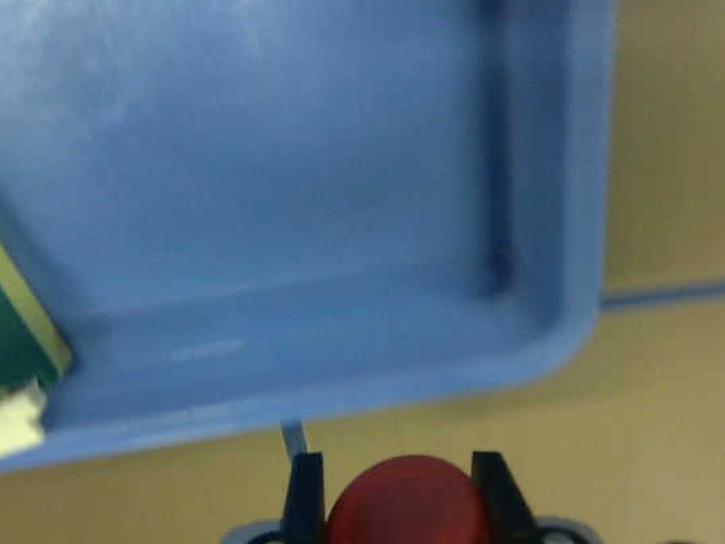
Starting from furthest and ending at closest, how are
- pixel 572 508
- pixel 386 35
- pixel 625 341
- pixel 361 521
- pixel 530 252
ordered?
1. pixel 572 508
2. pixel 625 341
3. pixel 530 252
4. pixel 386 35
5. pixel 361 521

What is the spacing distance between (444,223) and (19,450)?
0.645 ft

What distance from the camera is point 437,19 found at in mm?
230

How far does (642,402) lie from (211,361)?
229mm

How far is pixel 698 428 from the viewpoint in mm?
350

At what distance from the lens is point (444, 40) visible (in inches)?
9.20

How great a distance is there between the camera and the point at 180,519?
1.187 ft

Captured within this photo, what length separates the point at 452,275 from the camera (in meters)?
0.277

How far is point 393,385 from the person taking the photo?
25.3 cm

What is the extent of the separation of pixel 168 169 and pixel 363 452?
18.8 centimetres

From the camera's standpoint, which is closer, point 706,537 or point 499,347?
point 499,347

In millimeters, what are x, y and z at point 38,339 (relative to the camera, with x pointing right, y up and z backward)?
(-134, -28, -254)

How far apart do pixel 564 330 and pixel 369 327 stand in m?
0.082

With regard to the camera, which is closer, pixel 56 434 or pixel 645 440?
pixel 56 434

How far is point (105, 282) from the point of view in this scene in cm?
26.8

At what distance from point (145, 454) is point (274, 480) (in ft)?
0.237

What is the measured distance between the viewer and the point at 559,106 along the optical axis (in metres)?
0.215

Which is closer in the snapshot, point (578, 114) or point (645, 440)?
point (578, 114)

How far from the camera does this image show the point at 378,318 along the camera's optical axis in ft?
0.918

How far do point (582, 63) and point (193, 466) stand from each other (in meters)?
0.277

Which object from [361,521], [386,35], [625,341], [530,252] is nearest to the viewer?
[361,521]

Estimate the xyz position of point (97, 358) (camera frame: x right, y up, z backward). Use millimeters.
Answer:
(-119, -39, -277)

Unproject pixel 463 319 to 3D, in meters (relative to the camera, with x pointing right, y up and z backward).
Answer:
(0.044, -0.021, -0.276)
